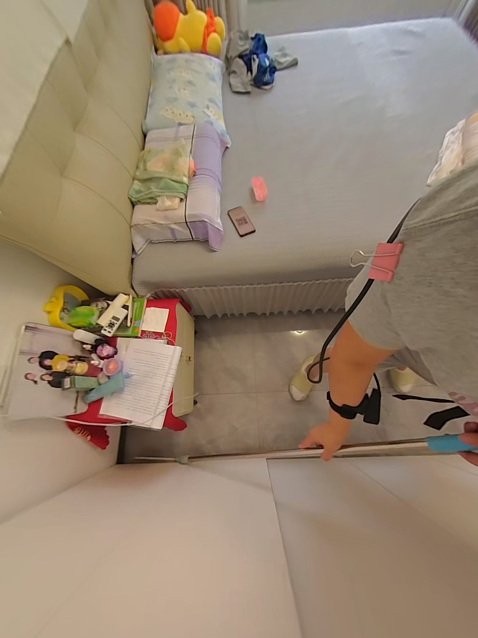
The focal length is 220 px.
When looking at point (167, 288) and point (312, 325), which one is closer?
point (167, 288)

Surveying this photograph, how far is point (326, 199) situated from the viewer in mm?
1028

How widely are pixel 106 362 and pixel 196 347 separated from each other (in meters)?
0.53

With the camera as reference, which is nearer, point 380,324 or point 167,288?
point 380,324

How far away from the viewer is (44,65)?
0.65 metres

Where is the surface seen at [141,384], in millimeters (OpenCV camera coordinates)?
(-370, 250, 845)

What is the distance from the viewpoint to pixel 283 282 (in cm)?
100.6

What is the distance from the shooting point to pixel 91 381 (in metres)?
0.80

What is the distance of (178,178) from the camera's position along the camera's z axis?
93.4cm

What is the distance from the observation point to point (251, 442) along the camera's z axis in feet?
3.89

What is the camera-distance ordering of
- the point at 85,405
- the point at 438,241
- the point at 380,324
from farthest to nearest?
the point at 85,405 → the point at 380,324 → the point at 438,241

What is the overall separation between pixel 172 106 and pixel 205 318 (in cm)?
109.2

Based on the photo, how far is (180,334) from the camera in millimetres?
1335

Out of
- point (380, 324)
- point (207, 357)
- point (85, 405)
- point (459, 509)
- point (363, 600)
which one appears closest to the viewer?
point (380, 324)

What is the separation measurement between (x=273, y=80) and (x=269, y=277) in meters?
1.37

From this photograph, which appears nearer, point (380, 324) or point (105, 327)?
point (380, 324)

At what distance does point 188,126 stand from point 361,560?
5.329 feet

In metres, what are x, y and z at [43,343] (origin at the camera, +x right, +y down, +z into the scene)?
(-0.652, 0.083, 0.739)

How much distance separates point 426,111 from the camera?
1205 mm

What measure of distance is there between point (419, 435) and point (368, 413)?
973 millimetres

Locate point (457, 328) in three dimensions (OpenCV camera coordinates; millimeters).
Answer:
(181, 8, 184)

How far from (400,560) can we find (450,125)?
192.6 cm

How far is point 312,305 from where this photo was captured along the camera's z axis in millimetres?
1298
